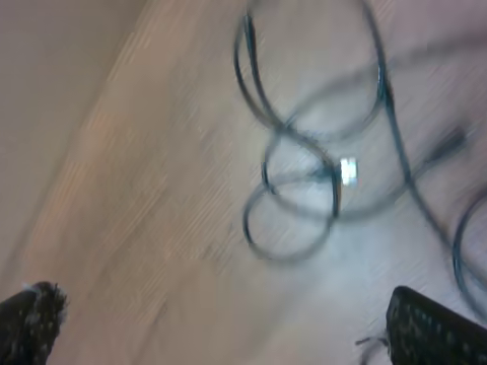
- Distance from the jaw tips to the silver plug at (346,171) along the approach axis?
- 0.220 meters
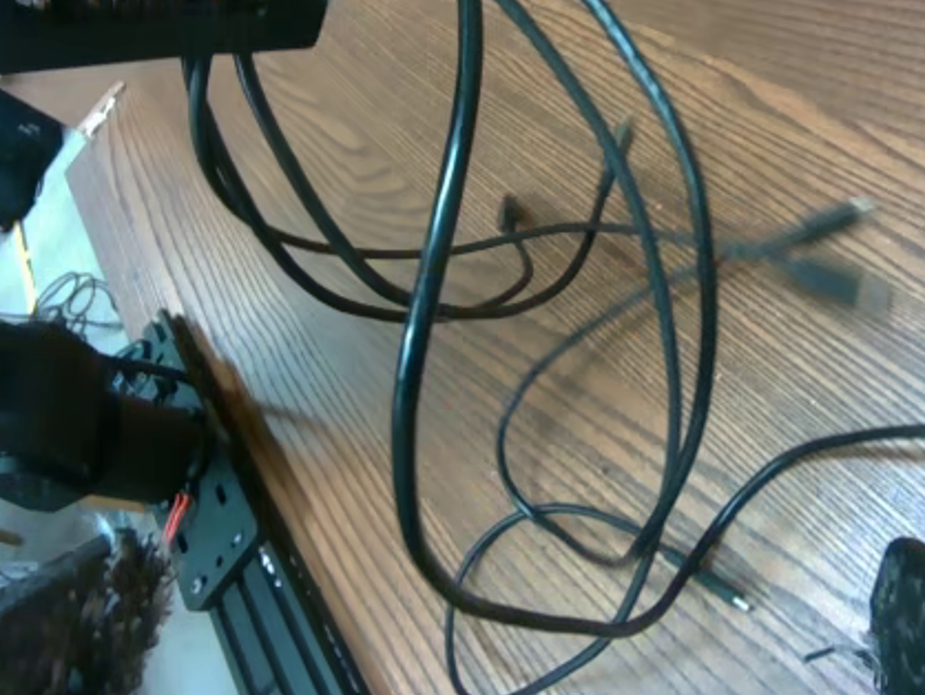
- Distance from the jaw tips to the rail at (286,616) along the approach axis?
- 0.212 meters
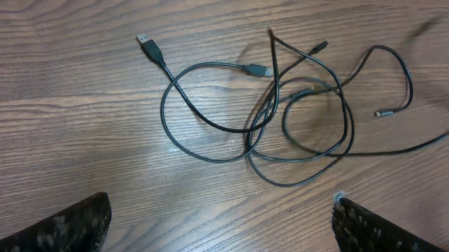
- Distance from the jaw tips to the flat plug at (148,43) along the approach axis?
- 0.224 meters
